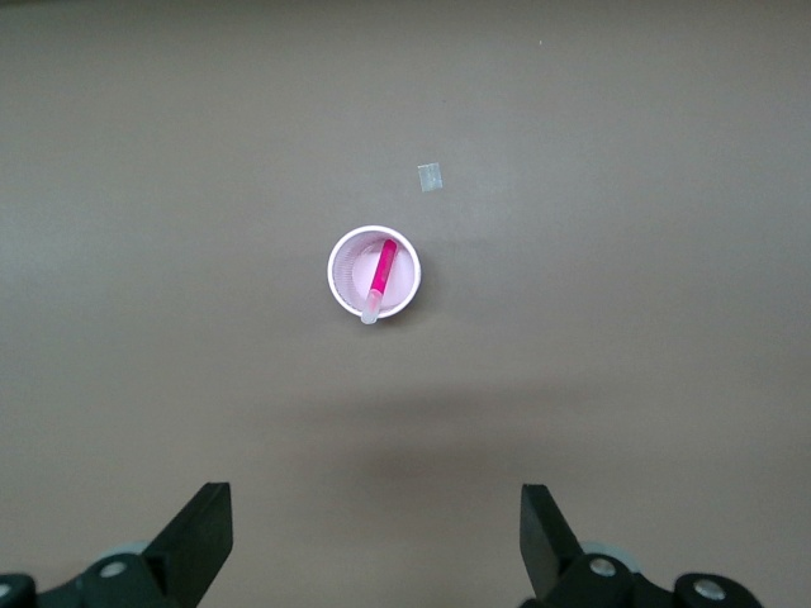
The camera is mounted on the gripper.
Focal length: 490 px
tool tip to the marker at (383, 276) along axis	36.1 centimeters.
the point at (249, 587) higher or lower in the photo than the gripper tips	Lower.
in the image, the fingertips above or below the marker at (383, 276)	Below.
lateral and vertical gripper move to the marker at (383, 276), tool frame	Left by 1.8 centimeters and up by 6.5 centimeters.
